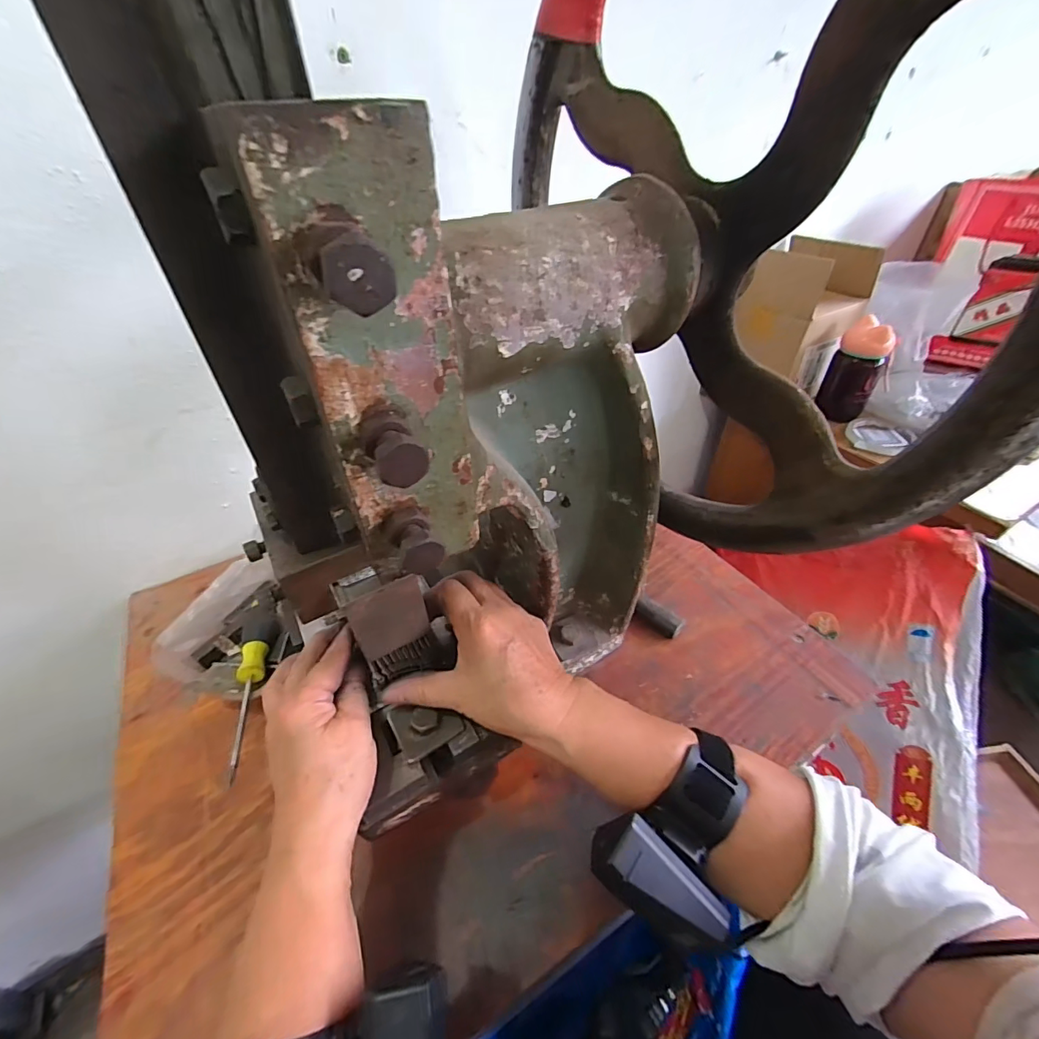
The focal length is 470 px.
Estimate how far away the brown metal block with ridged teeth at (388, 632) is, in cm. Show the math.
Edge pixels: (380, 586), (417, 672)
True span ~ 5.7 cm
Span in pixels = sqrt((417 - 380)**2 + (672 - 586)**2) = 94 px
Depth = focal length * true span / span in pixels = 470 * 5.7 / 94 = 28.5 cm
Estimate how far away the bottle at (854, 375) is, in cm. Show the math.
Edge pixels: (879, 321), (829, 422)
True span ~ 17.3 cm
Span in pixels = sqrt((879 - 829)**2 + (422 - 321)**2) = 113 px
Depth = focal length * true span / span in pixels = 470 * 17.3 / 113 = 72.0 cm
